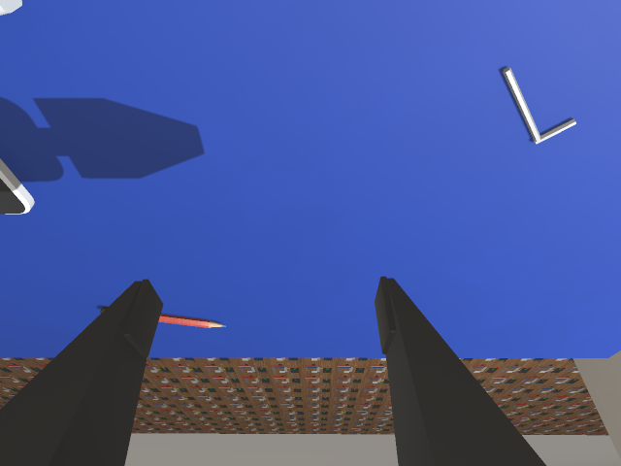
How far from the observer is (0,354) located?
1.365 ft

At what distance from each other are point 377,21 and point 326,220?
0.397ft

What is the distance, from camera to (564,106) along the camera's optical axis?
17.2 centimetres

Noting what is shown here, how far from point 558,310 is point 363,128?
275 mm

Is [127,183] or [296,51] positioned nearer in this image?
[296,51]

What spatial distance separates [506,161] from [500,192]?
0.024 metres

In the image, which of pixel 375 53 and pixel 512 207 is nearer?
pixel 375 53

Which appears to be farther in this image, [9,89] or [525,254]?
[525,254]

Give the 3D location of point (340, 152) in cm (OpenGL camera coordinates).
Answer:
(1.6, 4.3, -19.4)

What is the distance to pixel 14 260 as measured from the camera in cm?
27.3

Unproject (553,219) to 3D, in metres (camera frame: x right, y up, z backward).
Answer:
(0.159, 0.009, -0.234)

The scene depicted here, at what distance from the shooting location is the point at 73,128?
0.184 meters

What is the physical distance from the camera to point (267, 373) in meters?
2.534

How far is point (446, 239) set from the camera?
25.0 cm

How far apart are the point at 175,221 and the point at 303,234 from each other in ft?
0.282

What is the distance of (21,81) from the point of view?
165 millimetres

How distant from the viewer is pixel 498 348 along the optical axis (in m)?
0.393
